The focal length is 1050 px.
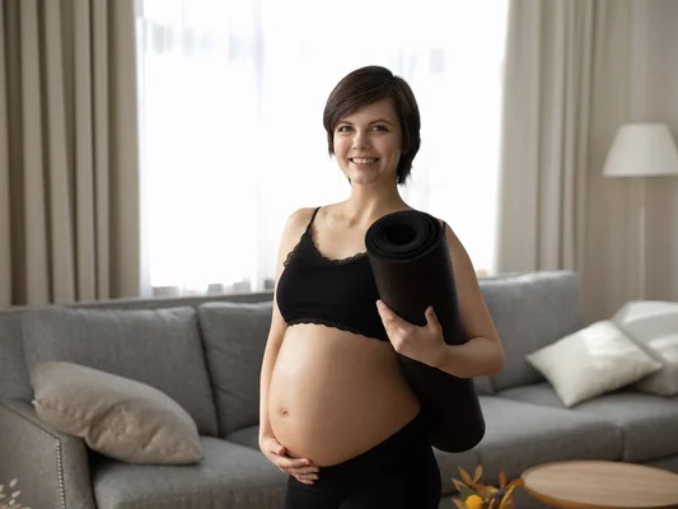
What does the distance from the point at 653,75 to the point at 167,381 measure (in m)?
3.46

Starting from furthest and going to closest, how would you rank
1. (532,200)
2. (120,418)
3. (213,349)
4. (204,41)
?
(532,200) → (204,41) → (213,349) → (120,418)

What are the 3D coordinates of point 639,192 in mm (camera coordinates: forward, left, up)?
(5712, -1634, 336)

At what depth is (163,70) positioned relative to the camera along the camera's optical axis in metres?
4.20

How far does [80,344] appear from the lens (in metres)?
3.31

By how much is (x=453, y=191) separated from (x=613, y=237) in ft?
3.92

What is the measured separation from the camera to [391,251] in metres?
1.37

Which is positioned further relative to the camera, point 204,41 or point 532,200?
point 532,200

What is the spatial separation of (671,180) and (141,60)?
300 cm

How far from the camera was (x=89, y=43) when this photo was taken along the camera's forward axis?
3.93 metres

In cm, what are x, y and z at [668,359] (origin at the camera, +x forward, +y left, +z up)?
(425, -133, -42)

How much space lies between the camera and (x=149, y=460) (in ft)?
9.79

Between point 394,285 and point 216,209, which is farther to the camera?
point 216,209

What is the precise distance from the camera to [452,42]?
5037 millimetres

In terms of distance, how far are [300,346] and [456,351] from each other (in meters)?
0.29

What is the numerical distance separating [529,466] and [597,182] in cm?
249

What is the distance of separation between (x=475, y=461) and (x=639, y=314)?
1401mm

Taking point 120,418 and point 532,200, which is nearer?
point 120,418

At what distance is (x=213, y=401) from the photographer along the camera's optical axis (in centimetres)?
357

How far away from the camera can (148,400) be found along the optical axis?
301 centimetres

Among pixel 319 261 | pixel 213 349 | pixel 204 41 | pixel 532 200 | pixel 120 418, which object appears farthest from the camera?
pixel 532 200

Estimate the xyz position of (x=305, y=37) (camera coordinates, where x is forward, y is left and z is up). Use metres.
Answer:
(4.61, 0.15, 0.95)

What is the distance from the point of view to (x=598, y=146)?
5692 millimetres
